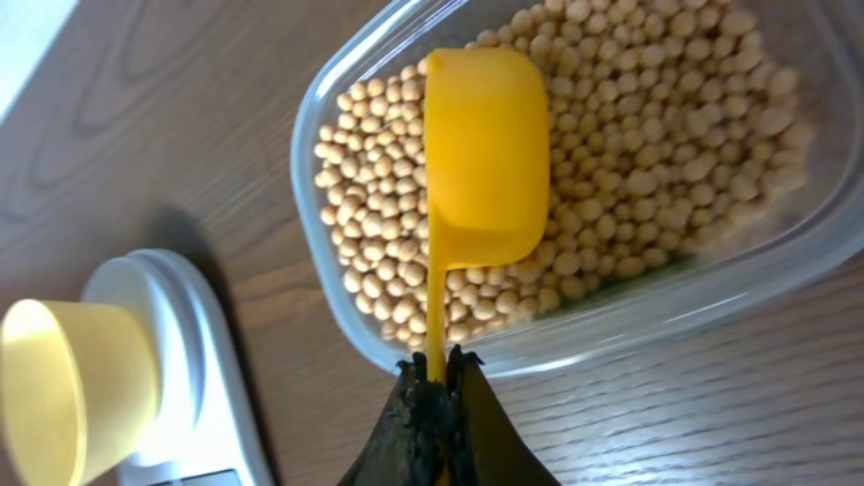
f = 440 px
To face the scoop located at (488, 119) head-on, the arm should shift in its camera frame up.
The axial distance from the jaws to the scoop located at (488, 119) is 37mm.
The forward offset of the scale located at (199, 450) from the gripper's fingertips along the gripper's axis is 124mm.
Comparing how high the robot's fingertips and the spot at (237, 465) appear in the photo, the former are higher.
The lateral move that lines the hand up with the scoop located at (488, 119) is 14mm to the right.
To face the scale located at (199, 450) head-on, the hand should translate 147mm to the left and 166mm down.
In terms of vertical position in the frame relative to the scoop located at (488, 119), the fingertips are further down.
